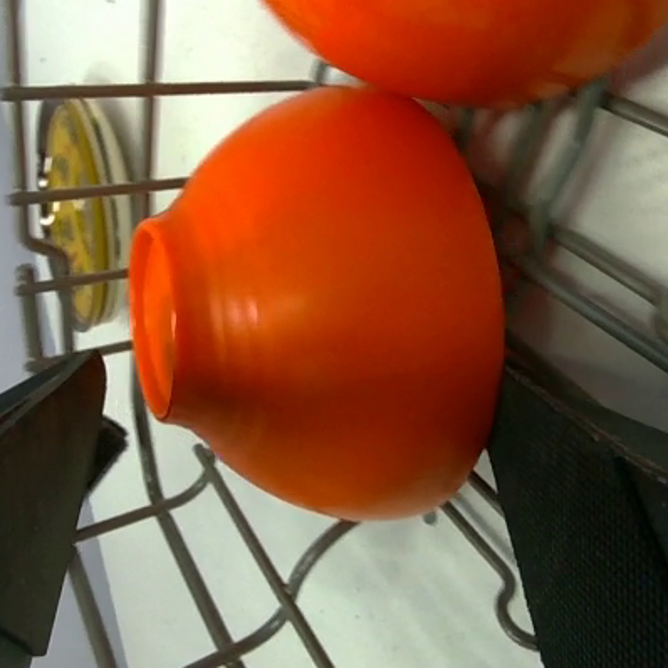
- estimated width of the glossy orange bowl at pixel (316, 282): 3.0 inches
